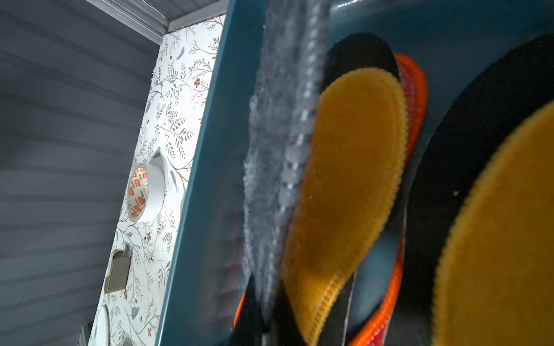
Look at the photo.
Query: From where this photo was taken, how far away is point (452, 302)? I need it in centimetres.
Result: 7.7cm.
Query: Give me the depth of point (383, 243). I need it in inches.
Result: 4.4in.
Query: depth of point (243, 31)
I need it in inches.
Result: 5.4in.
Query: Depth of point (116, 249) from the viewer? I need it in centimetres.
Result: 37.2cm.
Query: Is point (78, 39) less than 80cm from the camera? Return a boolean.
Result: True
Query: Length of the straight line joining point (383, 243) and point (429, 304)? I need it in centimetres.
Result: 3.4cm.
